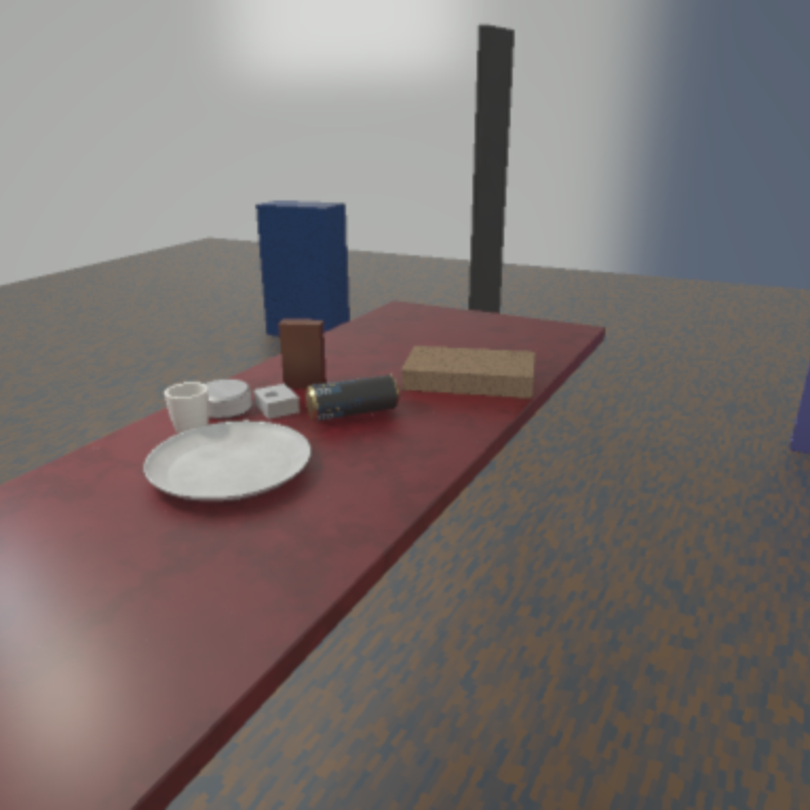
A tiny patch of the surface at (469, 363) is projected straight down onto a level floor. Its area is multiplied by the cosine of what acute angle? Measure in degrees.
1
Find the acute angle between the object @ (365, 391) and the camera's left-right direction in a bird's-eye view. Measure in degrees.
21
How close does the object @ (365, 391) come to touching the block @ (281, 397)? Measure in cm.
1.7
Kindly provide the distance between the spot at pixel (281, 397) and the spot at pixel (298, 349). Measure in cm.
10.9
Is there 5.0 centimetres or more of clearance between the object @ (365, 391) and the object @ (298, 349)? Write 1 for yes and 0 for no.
1
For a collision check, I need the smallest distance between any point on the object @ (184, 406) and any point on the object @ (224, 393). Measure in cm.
1.8
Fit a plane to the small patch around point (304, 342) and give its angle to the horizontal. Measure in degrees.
90
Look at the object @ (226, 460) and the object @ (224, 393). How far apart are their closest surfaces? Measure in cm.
5.6
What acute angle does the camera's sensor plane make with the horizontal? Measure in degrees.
67
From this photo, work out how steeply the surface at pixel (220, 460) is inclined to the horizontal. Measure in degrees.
0
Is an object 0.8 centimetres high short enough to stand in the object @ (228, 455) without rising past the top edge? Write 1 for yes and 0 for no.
1
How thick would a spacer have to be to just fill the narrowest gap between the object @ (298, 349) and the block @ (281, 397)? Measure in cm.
4.3
